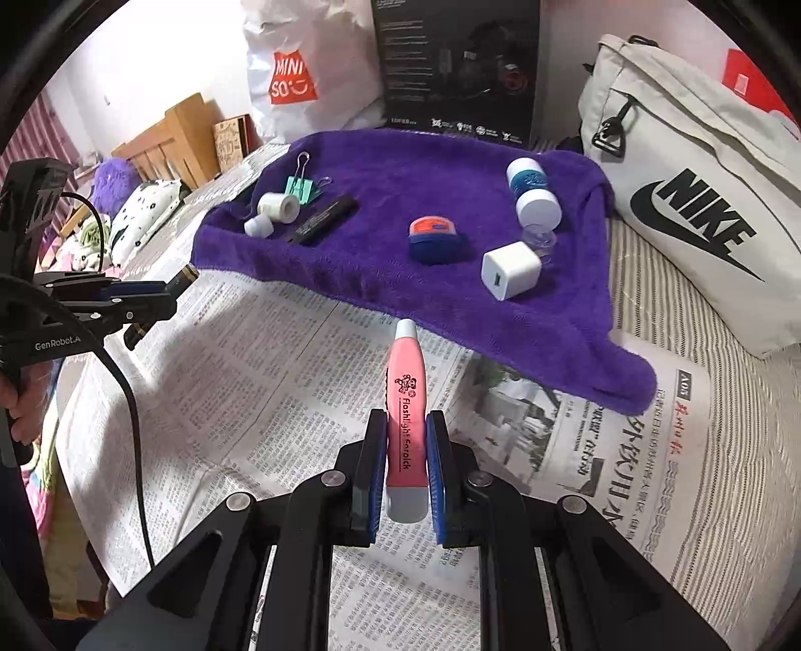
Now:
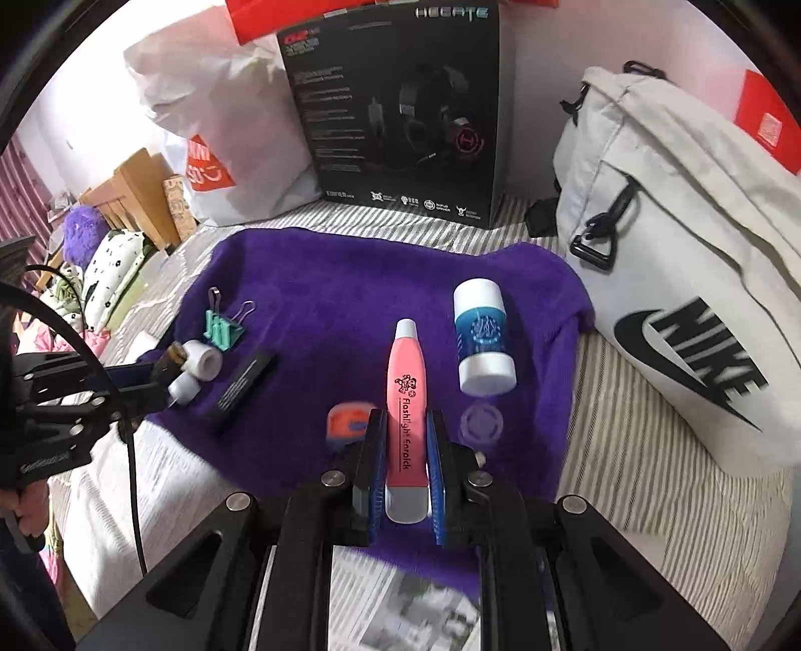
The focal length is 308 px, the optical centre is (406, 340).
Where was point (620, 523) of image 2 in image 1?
[664, 348]
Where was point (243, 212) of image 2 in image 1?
[315, 126]
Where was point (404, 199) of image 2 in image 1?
[460, 125]
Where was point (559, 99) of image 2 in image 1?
[582, 63]
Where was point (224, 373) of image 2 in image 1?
[300, 220]
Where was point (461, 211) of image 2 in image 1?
[506, 136]
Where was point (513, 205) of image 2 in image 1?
[546, 144]
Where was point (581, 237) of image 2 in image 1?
[599, 134]
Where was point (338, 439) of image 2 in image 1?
[421, 235]
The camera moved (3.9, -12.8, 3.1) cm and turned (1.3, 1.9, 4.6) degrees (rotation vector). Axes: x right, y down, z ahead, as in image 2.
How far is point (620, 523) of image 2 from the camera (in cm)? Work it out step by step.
Same point in image 1: (664, 348)
Lens distortion: too large to triangulate
Estimated depth ≈ 14.2 cm
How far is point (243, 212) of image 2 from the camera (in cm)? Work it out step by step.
Same point in image 1: (315, 126)
Lens distortion: too large to triangulate
Estimated depth ≈ 32.9 cm
